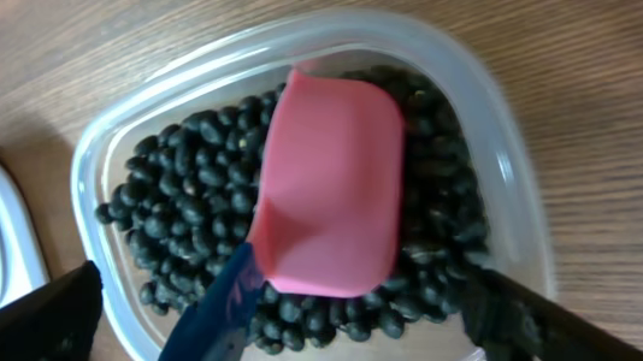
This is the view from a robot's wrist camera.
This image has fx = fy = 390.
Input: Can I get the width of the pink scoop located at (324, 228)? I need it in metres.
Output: 0.042
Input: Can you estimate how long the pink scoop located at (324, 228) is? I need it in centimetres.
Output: 6.6
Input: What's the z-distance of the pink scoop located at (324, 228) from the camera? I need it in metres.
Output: 0.110
